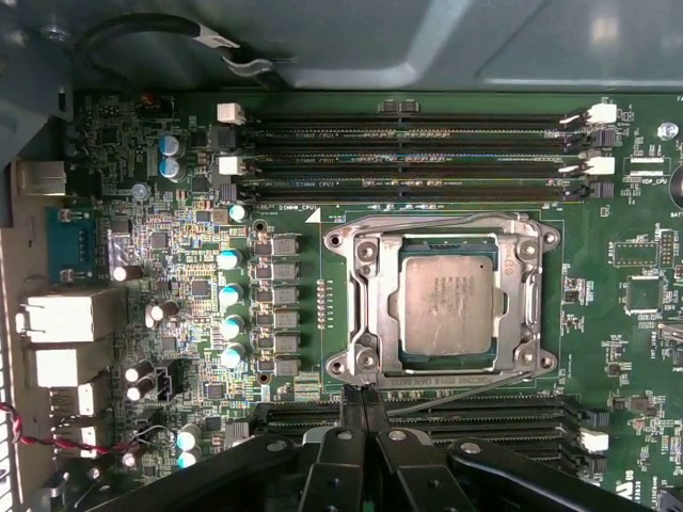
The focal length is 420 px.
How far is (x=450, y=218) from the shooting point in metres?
0.184

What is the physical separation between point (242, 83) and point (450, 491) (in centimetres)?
16.4

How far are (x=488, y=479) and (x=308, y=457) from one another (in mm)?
44

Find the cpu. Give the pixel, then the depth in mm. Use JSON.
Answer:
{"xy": [446, 304], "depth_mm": 180}

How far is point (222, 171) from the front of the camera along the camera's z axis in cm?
16.4

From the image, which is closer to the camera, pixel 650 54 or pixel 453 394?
pixel 650 54

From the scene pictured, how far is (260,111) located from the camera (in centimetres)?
18.0

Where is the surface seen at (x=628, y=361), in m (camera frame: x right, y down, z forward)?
(0.133, 0.045, 0.193)

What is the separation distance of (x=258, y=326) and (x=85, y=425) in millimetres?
80

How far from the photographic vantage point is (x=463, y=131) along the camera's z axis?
7.14 inches

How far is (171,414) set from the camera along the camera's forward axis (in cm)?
18.8

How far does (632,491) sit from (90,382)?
0.250m

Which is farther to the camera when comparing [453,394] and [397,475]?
[453,394]

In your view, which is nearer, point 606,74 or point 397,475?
point 397,475

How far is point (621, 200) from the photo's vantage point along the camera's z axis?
0.187 meters

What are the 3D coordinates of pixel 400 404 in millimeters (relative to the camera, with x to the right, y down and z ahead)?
(28, 63, 189)

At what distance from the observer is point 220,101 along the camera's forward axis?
0.179 m

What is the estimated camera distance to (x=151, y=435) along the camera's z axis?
180 millimetres
